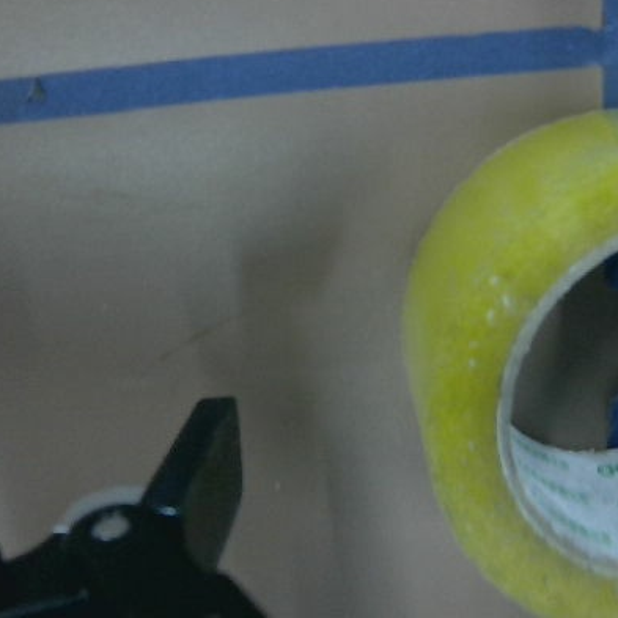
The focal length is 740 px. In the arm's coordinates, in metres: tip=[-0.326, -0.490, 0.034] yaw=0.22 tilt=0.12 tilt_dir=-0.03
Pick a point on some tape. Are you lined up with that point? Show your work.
Tape: at (579, 532)
Going straight down, the gripper lands at: (458, 416)
Gap right in the image ≈ 0.026 m
Gap up in the image ≈ -0.025 m
Image right, in the arm's axes = (cos(yaw), sin(yaw)) = (cos(0.22), sin(0.22)) = (0.976, 0.218)
Image up, in the arm's axes = (-sin(yaw), cos(yaw)) = (-0.218, 0.976)
Move = gap right × image right + gap up × image up = 0.026 × (0.976, 0.218) + (-0.025) × (-0.218, 0.976) = (0.031, -0.019) m
Goal = tip + move = (-0.326, -0.490) + (0.031, -0.019) = (-0.295, -0.509) m
Length of the move = √(0.031² + (-0.019)²) = 0.036 m
Lined up (within 0.02 m)? 0.036 ≥ 0.02, so no
